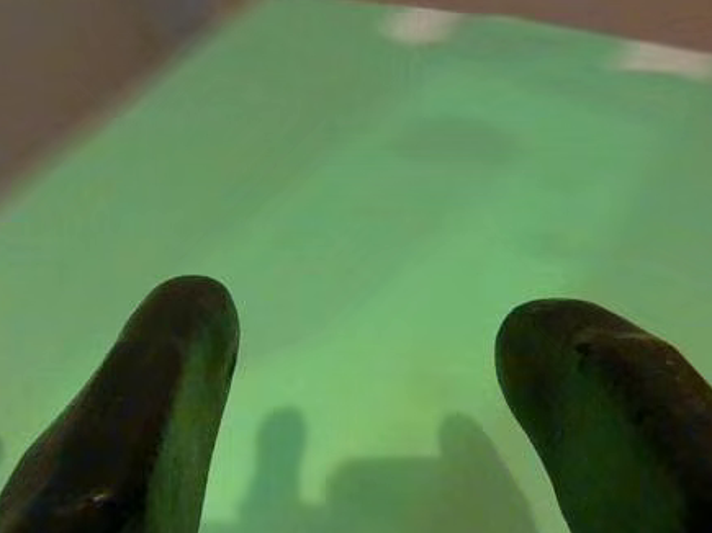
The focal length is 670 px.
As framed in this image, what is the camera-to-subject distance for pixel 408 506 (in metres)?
0.187

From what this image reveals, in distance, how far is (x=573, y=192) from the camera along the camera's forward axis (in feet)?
0.956

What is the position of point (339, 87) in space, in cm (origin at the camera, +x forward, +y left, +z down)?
(36.7, 0.9, -9.8)

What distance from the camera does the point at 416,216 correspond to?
283 millimetres

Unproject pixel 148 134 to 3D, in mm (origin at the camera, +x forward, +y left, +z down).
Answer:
(341, 108, -68)

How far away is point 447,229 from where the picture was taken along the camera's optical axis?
0.276m

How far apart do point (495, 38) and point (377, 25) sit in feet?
0.245

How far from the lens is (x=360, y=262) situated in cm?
26.4

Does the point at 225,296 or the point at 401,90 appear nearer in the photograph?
the point at 225,296

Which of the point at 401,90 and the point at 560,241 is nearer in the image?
the point at 560,241

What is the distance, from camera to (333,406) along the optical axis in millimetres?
214

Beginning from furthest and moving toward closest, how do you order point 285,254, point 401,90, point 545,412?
point 401,90 → point 285,254 → point 545,412

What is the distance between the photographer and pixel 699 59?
0.372 m

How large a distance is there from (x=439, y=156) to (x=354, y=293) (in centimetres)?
9.7

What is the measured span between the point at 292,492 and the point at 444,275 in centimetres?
10.5

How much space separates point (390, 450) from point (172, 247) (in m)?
0.130

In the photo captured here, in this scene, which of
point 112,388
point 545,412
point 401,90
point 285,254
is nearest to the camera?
point 112,388

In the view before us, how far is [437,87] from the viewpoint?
362 mm

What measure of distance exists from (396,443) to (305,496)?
0.106ft

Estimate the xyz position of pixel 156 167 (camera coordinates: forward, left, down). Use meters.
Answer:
(0.318, 0.097, -0.048)

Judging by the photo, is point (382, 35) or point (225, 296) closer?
point (225, 296)

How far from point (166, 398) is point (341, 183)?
0.242 metres

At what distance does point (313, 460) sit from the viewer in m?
0.200
